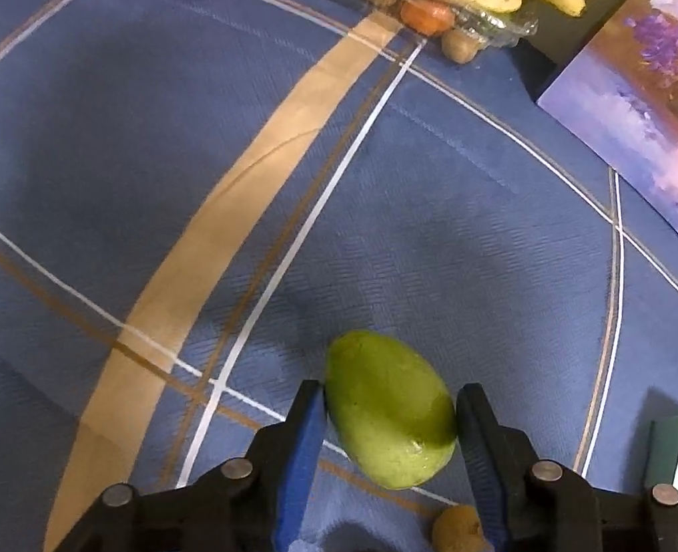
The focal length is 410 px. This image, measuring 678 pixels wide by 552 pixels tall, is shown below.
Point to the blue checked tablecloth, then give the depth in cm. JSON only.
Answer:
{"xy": [113, 188], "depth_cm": 16.2}

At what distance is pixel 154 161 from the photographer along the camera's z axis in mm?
172

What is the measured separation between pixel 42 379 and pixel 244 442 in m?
0.087

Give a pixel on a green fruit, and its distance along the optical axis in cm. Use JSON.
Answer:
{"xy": [390, 411], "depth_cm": 10.4}

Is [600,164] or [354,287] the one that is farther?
[600,164]

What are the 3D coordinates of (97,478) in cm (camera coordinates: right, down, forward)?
(-9.5, 7.5, 12.3)

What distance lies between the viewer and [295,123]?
200 mm

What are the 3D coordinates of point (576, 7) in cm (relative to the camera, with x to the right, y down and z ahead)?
(16.4, -19.7, 21.2)

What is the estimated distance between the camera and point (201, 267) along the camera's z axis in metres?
0.163

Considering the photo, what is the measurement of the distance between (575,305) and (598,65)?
188 mm

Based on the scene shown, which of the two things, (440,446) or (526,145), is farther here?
(526,145)

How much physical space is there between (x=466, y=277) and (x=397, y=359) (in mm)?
103

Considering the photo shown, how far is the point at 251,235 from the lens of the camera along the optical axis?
0.174 metres

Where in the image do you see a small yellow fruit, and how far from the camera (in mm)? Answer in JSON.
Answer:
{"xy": [457, 533], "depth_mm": 139}

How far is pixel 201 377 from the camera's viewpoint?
5.87 inches

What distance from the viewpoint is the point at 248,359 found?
0.516 ft

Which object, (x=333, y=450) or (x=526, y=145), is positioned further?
(x=526, y=145)

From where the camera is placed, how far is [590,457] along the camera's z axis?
18.9cm

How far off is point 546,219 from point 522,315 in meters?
0.073

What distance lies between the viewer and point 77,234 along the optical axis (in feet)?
0.494
